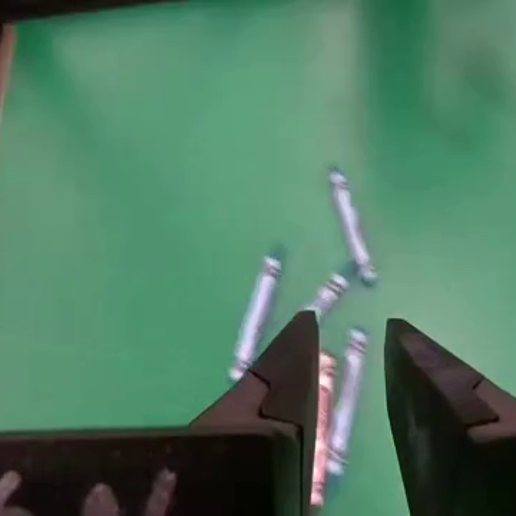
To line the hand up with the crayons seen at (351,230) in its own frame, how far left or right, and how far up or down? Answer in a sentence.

Aligning the claw with the crayons seen at (351,230) in the tool frame takes 1.8 cm to the right and 3.2 cm down.

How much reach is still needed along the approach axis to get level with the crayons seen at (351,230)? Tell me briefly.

About 19.2 cm.

